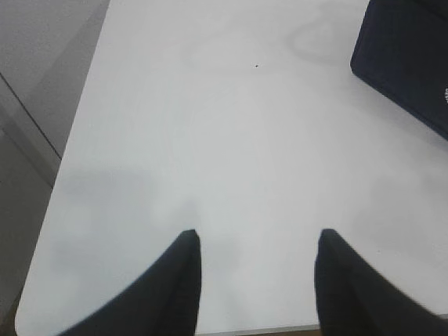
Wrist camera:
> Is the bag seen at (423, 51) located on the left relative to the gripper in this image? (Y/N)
N.
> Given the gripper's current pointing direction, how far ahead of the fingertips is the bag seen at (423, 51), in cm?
Approximately 27.5 centimeters.
